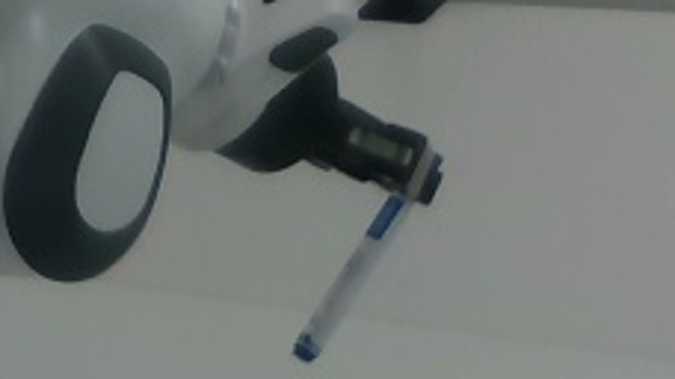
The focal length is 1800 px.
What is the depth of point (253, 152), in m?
0.91
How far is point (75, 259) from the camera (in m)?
0.79
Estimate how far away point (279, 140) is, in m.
0.90
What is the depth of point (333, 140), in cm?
91.8
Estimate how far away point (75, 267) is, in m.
0.80
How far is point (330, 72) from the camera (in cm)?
90.9
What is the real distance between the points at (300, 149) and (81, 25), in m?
0.17
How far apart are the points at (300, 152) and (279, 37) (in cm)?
9.2
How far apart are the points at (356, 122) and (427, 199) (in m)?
0.11
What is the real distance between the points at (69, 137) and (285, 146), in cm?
17.4
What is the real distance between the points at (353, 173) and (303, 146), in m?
0.06
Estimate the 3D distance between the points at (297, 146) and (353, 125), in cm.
3.7
